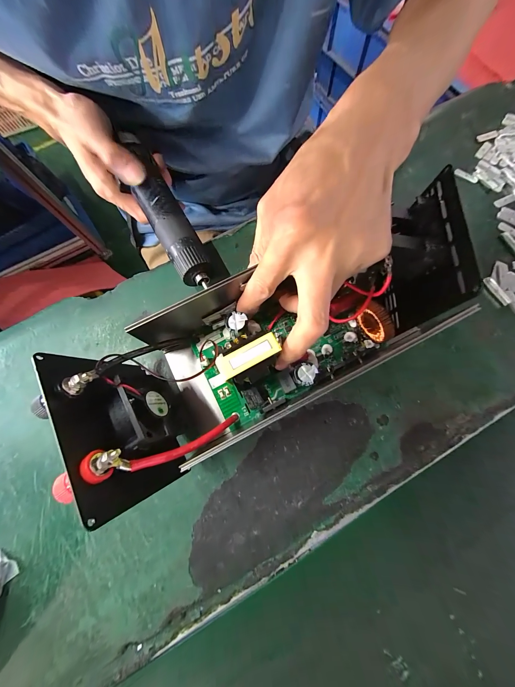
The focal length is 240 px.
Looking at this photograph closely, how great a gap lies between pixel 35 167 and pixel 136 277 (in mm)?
1099

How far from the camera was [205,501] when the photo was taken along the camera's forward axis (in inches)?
7.52

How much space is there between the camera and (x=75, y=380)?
0.13 m

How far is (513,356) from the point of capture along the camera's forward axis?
0.21 meters

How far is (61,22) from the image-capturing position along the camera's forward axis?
166 millimetres

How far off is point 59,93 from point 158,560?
0.41 meters

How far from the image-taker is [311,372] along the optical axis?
0.572 feet

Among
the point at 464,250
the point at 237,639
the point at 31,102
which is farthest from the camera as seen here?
the point at 237,639

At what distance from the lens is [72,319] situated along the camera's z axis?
234 millimetres

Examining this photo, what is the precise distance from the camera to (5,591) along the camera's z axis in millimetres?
178

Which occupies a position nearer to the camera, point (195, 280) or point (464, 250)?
point (464, 250)

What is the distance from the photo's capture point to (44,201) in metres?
0.76

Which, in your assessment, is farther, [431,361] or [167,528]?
[431,361]

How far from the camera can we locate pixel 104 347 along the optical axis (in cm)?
22.7

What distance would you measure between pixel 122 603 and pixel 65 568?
0.05 m

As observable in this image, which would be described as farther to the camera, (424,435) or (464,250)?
(424,435)

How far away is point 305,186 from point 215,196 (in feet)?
0.82

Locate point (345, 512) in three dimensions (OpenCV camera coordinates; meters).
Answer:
(0.070, 0.133, 0.189)

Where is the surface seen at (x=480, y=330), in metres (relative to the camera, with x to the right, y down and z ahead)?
(0.204, -0.012, 0.218)

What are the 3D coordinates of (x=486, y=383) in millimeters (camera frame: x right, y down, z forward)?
(196, 34, 204)

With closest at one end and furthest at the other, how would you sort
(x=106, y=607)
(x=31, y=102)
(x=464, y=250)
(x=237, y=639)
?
(x=464, y=250) → (x=106, y=607) → (x=31, y=102) → (x=237, y=639)

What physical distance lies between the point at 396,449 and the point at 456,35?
305 millimetres

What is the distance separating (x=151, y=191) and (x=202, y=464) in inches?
9.95
